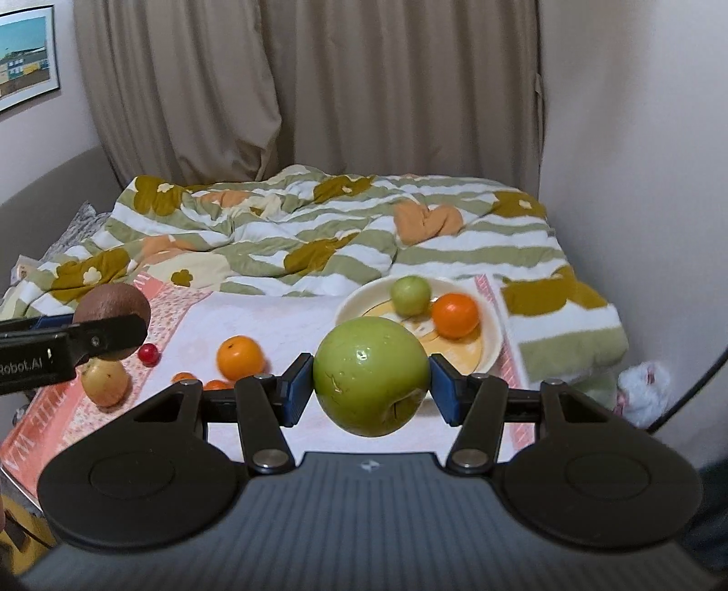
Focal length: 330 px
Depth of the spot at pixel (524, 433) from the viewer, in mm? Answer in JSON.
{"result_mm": 283}
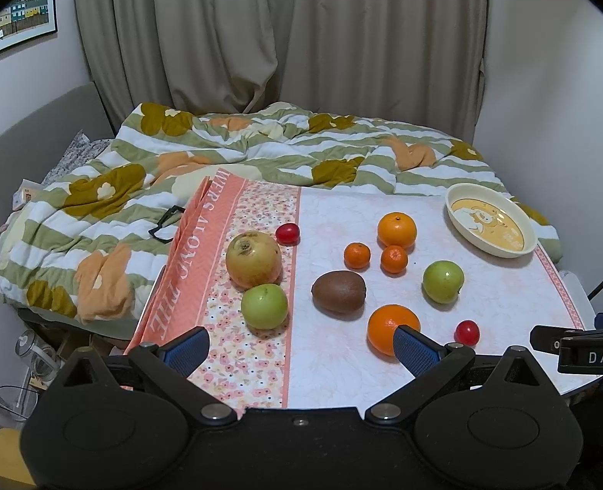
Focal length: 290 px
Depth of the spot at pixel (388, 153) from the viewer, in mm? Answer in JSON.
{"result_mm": 952}
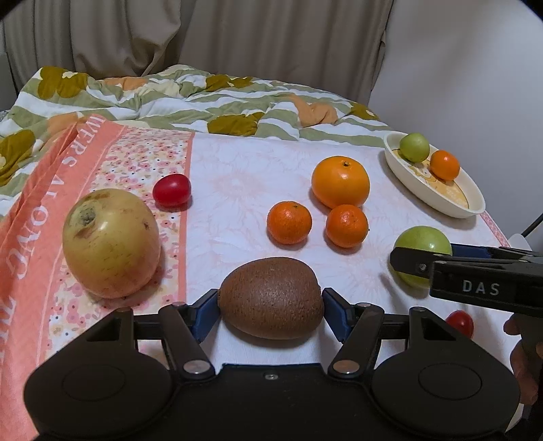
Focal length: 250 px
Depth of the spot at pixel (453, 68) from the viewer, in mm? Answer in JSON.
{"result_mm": 671}
